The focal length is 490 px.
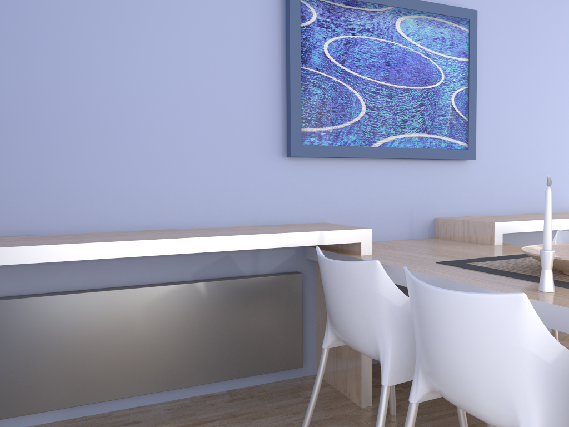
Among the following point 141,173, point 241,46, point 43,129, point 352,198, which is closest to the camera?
point 43,129

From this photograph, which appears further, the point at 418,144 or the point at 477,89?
the point at 477,89

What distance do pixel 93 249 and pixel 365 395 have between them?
4.58 ft

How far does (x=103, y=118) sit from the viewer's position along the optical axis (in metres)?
2.23

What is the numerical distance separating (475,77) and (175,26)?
5.94 ft

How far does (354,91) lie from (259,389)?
1.65m

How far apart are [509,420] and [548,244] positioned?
539 millimetres

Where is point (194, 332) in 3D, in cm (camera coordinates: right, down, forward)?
(-43, 57, 236)

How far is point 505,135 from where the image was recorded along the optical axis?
3.22 m

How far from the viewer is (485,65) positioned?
3.13 metres

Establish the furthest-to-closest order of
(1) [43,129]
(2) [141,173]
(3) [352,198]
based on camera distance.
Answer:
1. (3) [352,198]
2. (2) [141,173]
3. (1) [43,129]

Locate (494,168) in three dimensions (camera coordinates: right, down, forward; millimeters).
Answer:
(1364, -294, 3197)

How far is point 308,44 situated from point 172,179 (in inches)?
38.9

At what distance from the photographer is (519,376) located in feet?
3.77

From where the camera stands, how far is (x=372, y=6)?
2.69m

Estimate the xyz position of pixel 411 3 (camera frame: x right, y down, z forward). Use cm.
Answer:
(72, -119, 279)

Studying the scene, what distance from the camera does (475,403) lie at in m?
1.26

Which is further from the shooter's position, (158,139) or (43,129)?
(158,139)

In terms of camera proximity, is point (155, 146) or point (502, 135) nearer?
point (155, 146)

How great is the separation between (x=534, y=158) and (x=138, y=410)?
2898 mm

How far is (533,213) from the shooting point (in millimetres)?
3330

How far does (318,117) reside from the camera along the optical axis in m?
2.59

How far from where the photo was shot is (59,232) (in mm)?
2175
